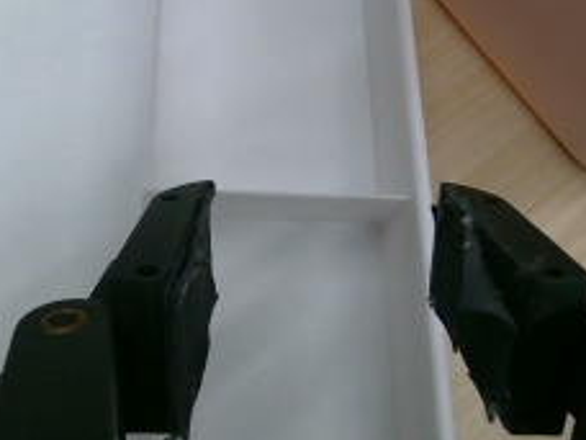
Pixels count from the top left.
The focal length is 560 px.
Q: distance the spot at [453, 34] and the tray seen at [402, 57]
A: 1.8 inches
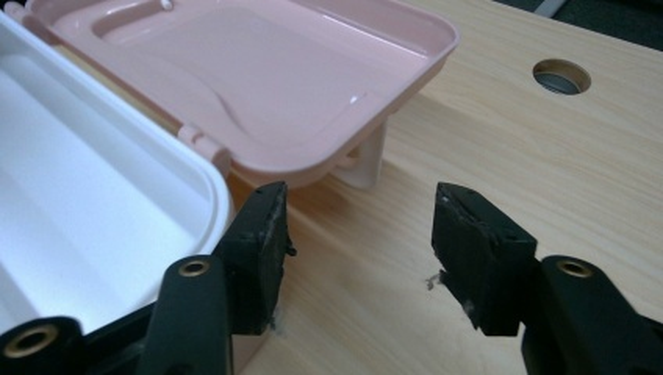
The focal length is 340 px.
Q: distance the desk seen at [502, 141] and the spot at [394, 205]
A: 4.3 inches
